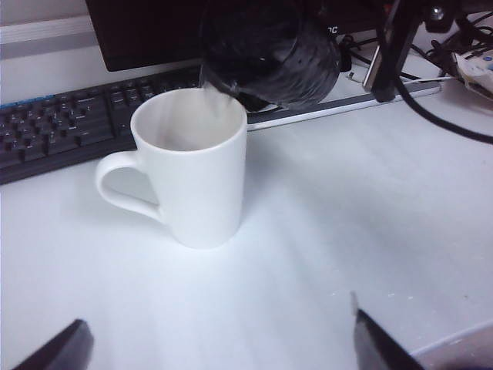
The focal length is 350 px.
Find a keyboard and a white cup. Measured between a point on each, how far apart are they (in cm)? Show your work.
Keyboard: at (54, 131), depth ≈ 40.9 cm
White cup: at (193, 177), depth ≈ 25.2 cm
Difference in the image plane ≈ 19.7 cm
Depth difference = 40.9 - 25.2 = 15.7 cm
Total distance = √(difference in the image plane² + depth difference²) = √(19.7² + 15.7²) = 25.2 cm
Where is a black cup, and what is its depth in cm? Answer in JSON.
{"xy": [269, 50], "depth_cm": 22.5}
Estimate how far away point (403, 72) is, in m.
0.556
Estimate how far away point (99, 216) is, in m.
0.355
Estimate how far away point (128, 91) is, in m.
0.463
